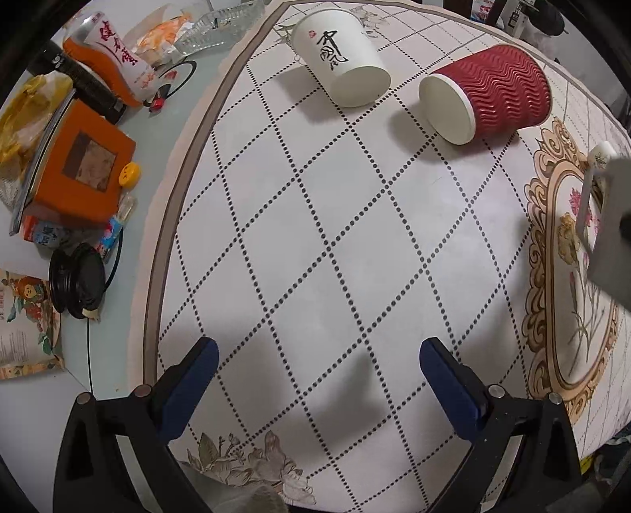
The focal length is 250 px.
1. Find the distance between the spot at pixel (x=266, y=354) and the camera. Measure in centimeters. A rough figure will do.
around 16 cm
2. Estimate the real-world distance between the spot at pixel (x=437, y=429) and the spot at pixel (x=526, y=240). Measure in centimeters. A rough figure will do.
around 17 cm
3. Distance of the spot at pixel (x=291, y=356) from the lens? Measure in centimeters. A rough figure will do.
around 16 cm
